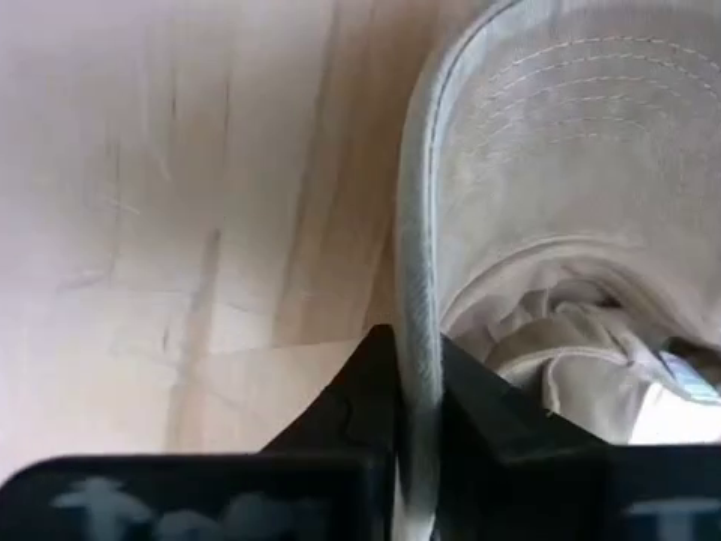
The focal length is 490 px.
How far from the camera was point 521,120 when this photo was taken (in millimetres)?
126

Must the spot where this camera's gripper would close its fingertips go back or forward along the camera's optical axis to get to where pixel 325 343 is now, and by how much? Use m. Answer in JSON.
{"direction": "forward", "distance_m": 0.029}

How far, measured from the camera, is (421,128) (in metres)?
0.10

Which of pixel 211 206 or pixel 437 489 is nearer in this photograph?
pixel 437 489

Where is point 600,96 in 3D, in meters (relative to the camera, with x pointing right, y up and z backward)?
(0.065, 0.047, -0.131)

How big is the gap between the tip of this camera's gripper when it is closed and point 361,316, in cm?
3.2

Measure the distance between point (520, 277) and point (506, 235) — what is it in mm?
14

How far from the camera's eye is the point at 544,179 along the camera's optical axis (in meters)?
0.14

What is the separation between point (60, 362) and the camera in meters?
0.11

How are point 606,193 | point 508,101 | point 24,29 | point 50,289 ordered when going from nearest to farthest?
point 24,29
point 50,289
point 508,101
point 606,193

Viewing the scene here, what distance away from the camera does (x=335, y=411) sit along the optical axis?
6.8cm

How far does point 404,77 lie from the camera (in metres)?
0.11

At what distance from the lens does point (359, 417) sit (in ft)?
0.22

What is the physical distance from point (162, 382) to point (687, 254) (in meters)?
0.17

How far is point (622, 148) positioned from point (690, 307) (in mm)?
61

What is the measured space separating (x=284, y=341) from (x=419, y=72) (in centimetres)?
7.5

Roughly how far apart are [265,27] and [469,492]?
0.09 meters

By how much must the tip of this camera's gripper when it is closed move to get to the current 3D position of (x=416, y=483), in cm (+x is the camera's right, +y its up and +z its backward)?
(-0.2, -1.7, 2.7)

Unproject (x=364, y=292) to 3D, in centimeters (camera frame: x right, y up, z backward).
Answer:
(0.1, -0.6, -13.4)

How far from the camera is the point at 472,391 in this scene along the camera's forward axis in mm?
73

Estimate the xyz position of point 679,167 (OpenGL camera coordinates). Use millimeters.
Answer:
(98, 32, -148)

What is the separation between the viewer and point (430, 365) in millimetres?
84

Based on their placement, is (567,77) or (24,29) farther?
(567,77)

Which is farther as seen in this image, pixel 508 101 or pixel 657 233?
pixel 657 233

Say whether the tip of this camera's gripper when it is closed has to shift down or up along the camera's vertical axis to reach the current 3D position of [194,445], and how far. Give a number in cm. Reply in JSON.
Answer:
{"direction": "down", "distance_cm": 3.0}

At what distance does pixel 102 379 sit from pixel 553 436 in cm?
10.0

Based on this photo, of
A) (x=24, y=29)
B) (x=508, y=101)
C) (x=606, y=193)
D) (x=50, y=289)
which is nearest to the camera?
(x=24, y=29)
